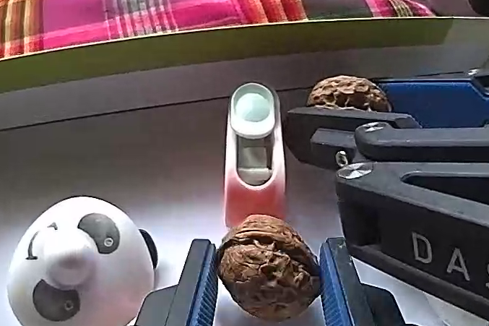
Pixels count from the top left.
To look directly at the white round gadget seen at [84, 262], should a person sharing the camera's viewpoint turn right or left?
left
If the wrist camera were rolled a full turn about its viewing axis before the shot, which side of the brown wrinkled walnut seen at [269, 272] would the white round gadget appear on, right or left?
left
